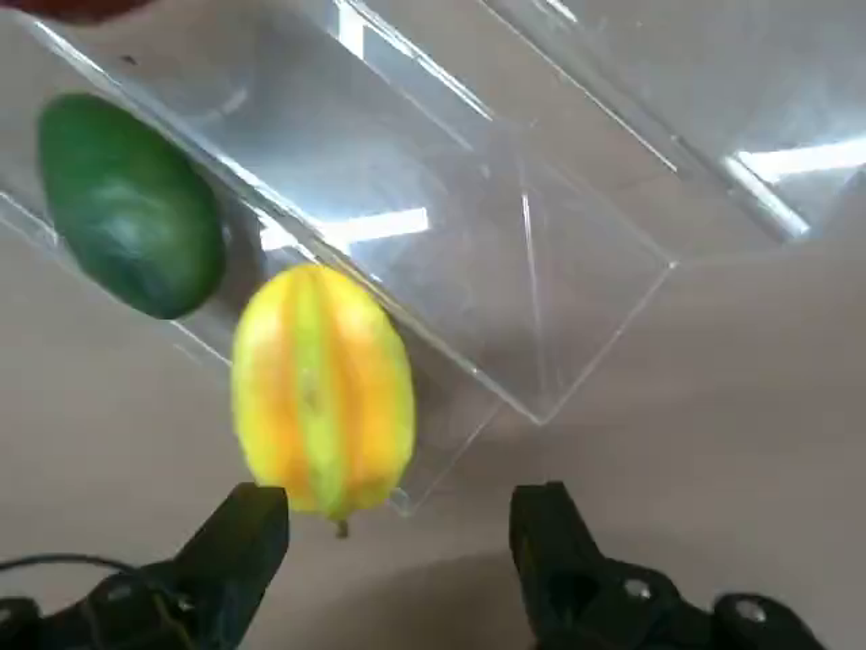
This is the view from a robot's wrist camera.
<question>Do you know how wide the green avocado at x=129, y=203 is? (Unit: mm)</question>
<answer>56 millimetres</answer>
<question>Length of the green avocado at x=129, y=203? (Unit: mm)</question>
<answer>94 millimetres</answer>
<question>What is the depth value of the green avocado at x=129, y=203? (Unit: mm)</question>
<answer>185 millimetres</answer>
